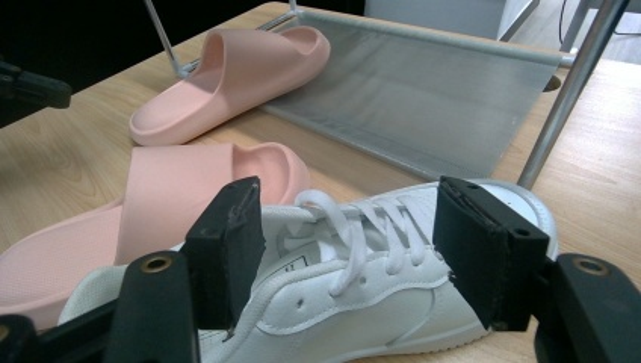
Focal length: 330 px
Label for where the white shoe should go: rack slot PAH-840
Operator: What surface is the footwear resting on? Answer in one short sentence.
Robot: It is resting on a light wood-grain surface.
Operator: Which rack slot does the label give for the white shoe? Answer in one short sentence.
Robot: The white shoe should go in rack slot PAH-840.
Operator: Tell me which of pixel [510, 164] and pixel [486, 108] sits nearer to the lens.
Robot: pixel [510, 164]
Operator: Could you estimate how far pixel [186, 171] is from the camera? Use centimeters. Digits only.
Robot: 24
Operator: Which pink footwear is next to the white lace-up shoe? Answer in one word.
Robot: Slides
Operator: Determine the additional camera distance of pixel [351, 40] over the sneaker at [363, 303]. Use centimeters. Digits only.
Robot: 36
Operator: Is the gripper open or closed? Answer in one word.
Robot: Open
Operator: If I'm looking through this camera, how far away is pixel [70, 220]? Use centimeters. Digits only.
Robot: 28
